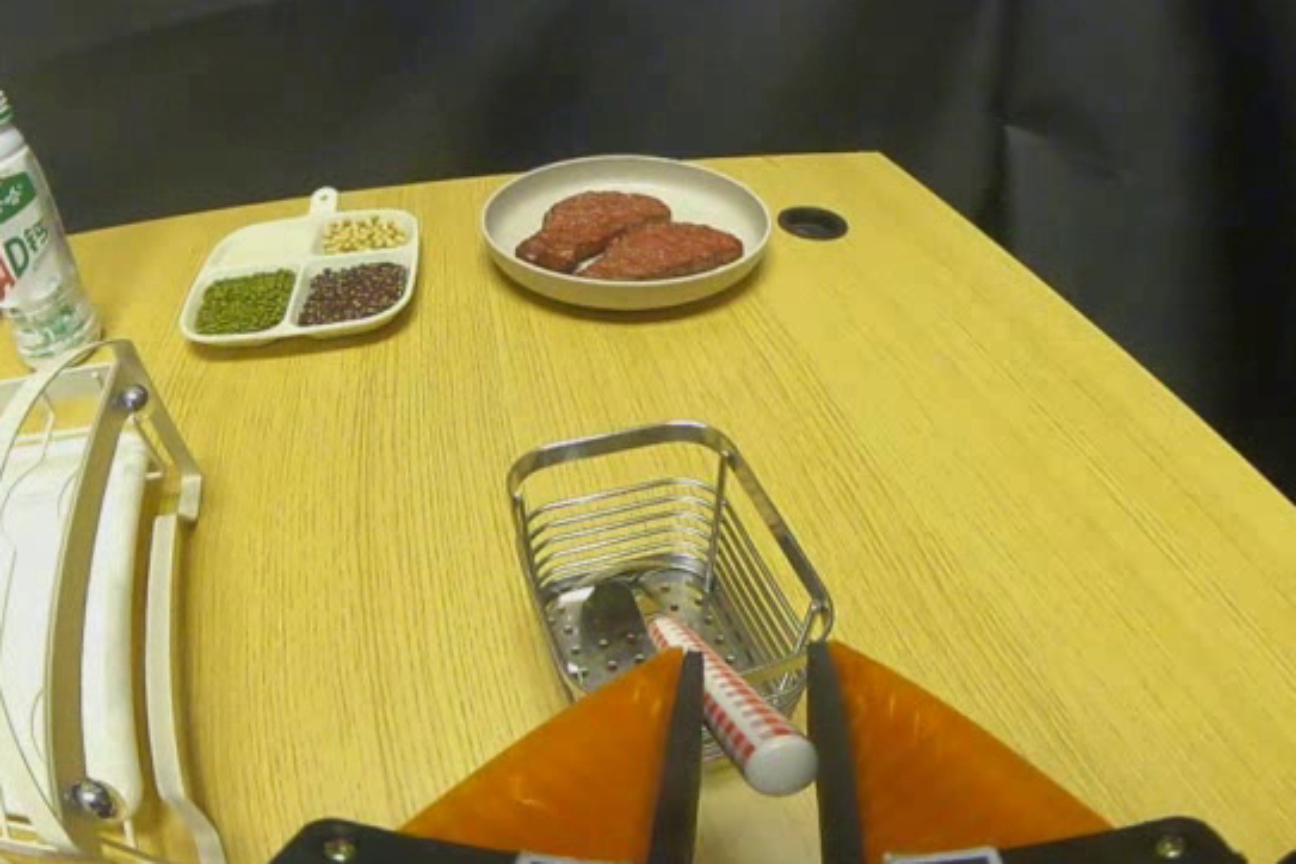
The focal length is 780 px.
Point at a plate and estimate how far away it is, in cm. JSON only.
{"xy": [705, 199], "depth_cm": 58.0}
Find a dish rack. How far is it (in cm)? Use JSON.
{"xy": [640, 552], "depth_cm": 28.0}
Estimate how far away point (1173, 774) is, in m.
0.23
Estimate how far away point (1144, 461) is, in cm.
39.3
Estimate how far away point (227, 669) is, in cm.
23.1
